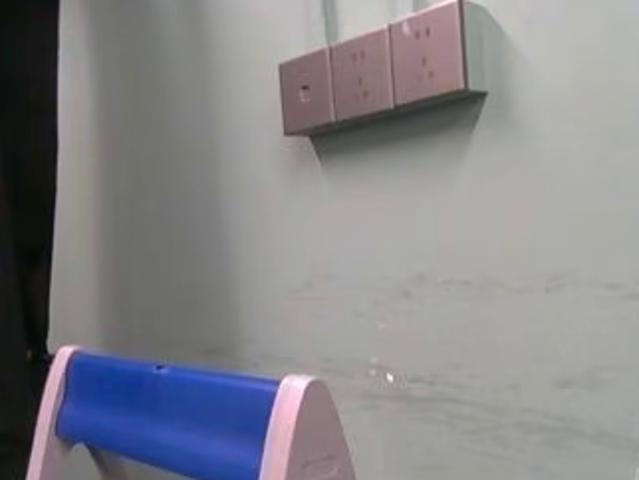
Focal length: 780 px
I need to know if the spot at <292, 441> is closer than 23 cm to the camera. No.
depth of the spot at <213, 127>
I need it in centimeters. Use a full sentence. From the lens, the spot at <213, 127> is about 111.0 cm away.
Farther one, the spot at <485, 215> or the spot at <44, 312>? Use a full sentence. In terms of distance to the camera, between the spot at <485, 215> and the spot at <44, 312> the larger belongs to the spot at <44, 312>.
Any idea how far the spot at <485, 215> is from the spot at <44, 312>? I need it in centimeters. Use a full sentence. A straight line from the spot at <485, 215> to the spot at <44, 312> would be 77.2 cm long.
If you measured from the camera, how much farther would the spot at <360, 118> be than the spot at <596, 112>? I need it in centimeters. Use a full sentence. From the camera, the spot at <360, 118> is more distant than the spot at <596, 112> by 15.5 cm.
